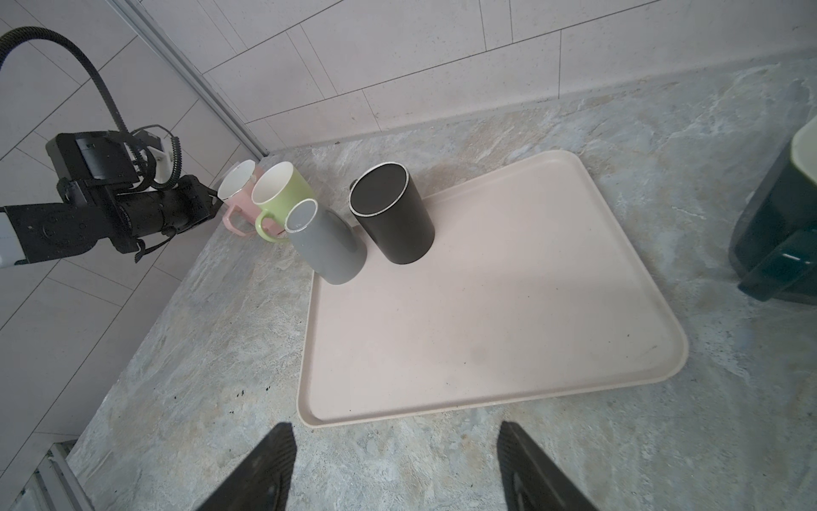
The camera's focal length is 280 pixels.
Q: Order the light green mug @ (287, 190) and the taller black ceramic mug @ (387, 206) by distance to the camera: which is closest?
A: The taller black ceramic mug
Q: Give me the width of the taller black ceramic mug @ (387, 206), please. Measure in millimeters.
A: 74 mm
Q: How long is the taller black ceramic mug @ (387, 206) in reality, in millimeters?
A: 123 mm
